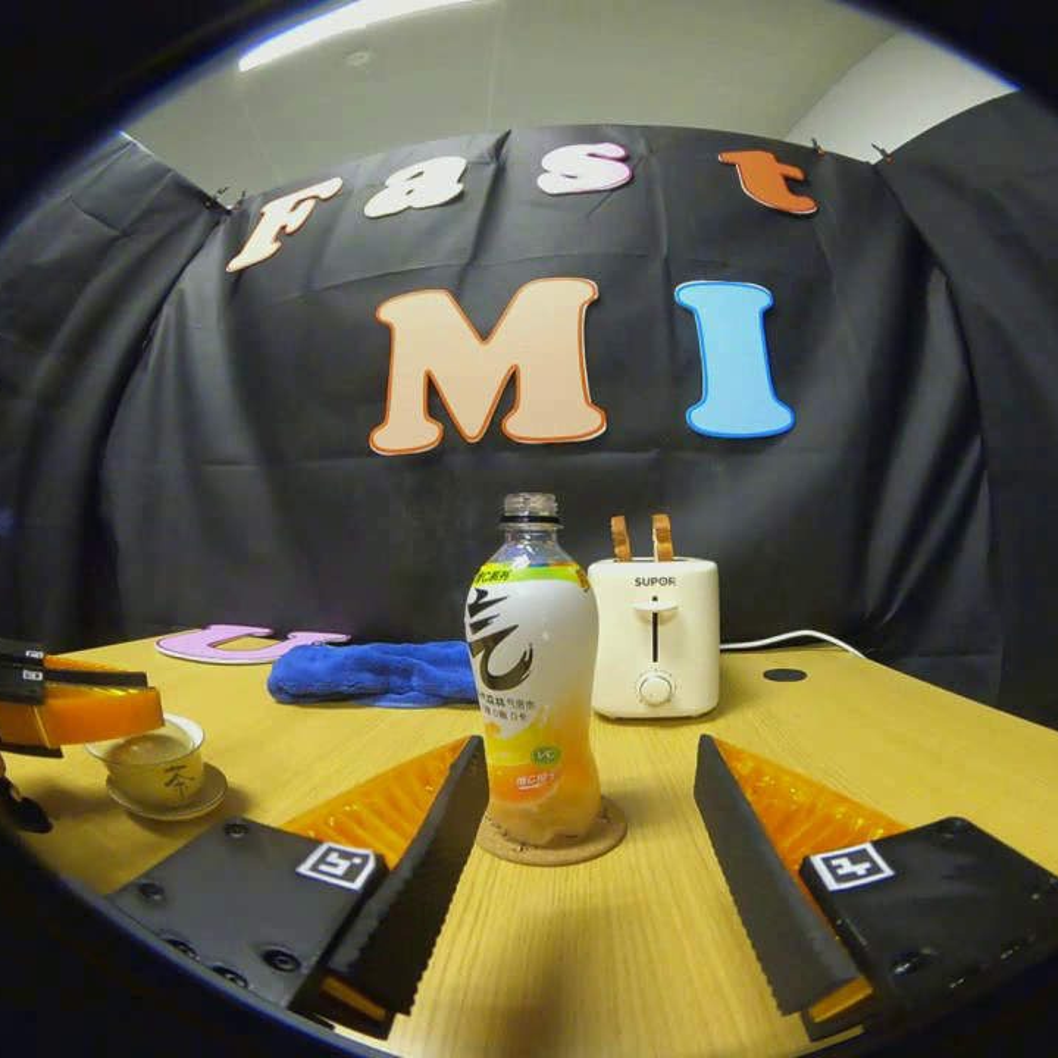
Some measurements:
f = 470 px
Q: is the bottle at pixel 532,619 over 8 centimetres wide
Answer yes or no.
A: No
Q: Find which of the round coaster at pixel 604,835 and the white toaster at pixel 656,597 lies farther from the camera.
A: The white toaster
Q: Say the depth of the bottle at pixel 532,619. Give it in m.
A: 0.197 metres
